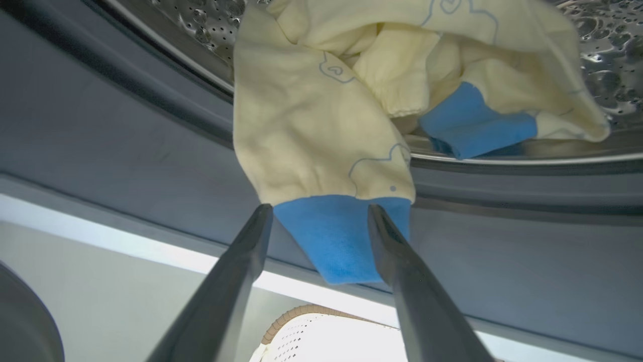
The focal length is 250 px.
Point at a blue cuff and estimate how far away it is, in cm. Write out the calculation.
Pixel: (341, 241)
Edges: (338, 284), (342, 195)
Span in the image = √((342 - 338)² + (284 - 195)²) = 89 px
Physical span ≈ 4.6 cm
Depth = focal length · physical span / span in the image = 250 · 4.6 / 89 = 12.9 cm
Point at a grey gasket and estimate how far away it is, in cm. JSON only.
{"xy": [126, 126], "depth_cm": 10.9}
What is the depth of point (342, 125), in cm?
15.8
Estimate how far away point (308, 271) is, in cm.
13.6
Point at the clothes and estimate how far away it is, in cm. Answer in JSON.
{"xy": [322, 126], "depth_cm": 15.6}
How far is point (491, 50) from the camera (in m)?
0.17
